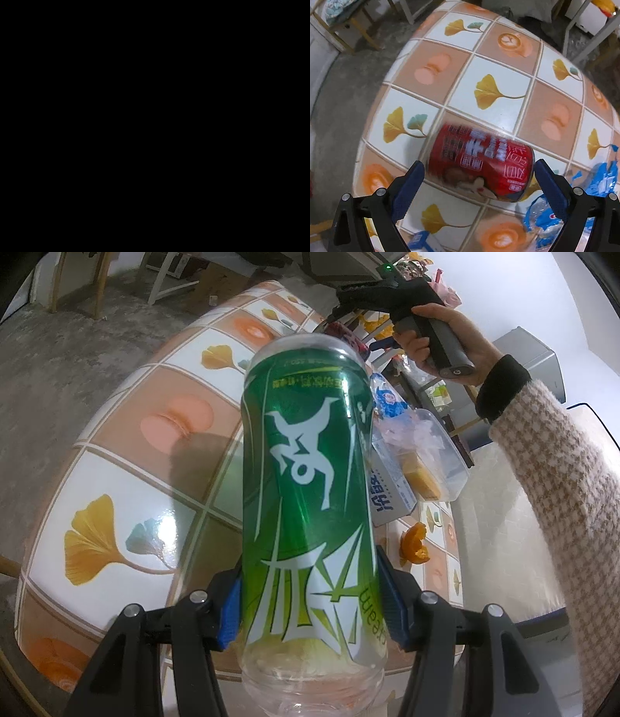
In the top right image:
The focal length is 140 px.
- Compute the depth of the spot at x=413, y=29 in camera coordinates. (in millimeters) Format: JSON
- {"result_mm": 820}
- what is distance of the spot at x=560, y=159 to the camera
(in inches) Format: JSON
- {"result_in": 6.9}
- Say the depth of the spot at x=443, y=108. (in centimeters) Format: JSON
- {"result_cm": 19.6}
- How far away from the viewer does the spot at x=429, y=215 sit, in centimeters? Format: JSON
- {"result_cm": 17.2}
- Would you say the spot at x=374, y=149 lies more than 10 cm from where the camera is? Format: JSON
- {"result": true}
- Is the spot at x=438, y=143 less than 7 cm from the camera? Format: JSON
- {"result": false}
